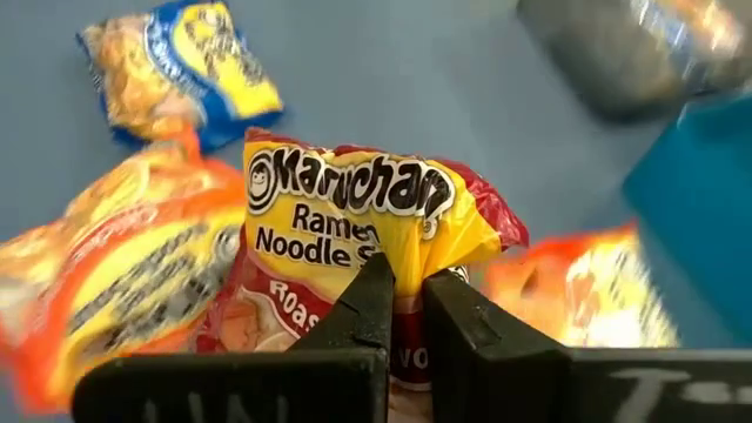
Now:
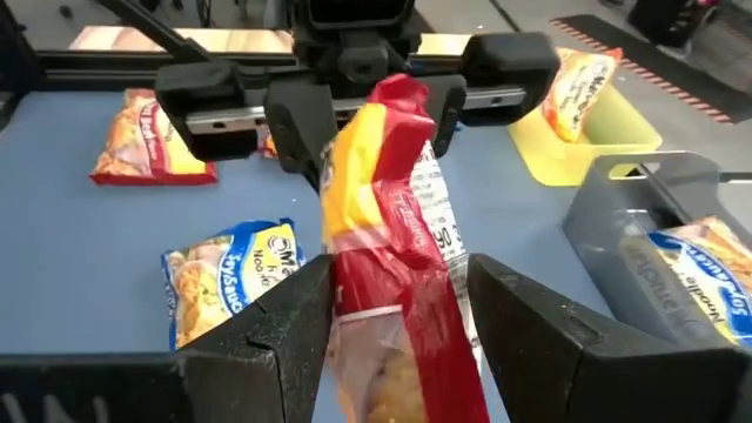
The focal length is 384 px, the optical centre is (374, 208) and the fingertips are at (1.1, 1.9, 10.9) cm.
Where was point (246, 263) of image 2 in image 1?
[175, 32]
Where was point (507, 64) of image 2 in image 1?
out of view
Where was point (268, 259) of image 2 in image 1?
[201, 29]
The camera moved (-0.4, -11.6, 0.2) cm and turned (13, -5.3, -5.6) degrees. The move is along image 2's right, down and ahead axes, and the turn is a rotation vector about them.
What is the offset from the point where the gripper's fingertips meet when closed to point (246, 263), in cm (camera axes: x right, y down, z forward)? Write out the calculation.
Same point in image 1: (175, 32)
Lens distortion: small
Without the rotation = (175, 32) rotated by (-13, 5.3, 5.6) degrees = (243, 119)
Disparity in y = 119 - 263 = -144 px
Pixels from centre = 119 - 208 = -89 px
Depth = (focal length * move down - pixels from centre * move ahead) / disparity = (384 * (-11.6) - (-89) * 0.2) / (-144) = (-4454.4 - (-17.8)) / (-144) = -4436.6 / (-144) = 30.8 cm
Right of the camera = (x - centre x) * depth / focal length = (246 - 374) * 30.8 / 384 = -10.3 cm
Down from the camera = (y - centre y) * depth / focal length = (263 - 208) * 30.8 / 384 = 4.4 cm
From the fingertips = (right, down, depth) - fingertips = (-10.3, 4.4, 30.8) - (1.1, 1.9, 10.9) = (-11.4, 2.5, 19.9) cm
Is that point where the fingertips would close? no
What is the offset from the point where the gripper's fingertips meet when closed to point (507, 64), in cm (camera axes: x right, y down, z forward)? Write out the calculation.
Same point in image 1: out of view, so can't triangulate
Depth: about 17.0 cm
Right of the camera = (x - centre x) * depth / focal length = (507 - 374) * 17.0 / 384 = 5.9 cm
Down from the camera = (y - centre y) * depth / focal length = (64 - 208) * 17.0 / 384 = -6.4 cm
From the fingertips = (right, down, depth) - fingertips = (5.9, -6.4, 17.0) - (1.1, 1.9, 10.9) = (4.8, -8.3, 6.1) cm
Is that point where the fingertips would close? no
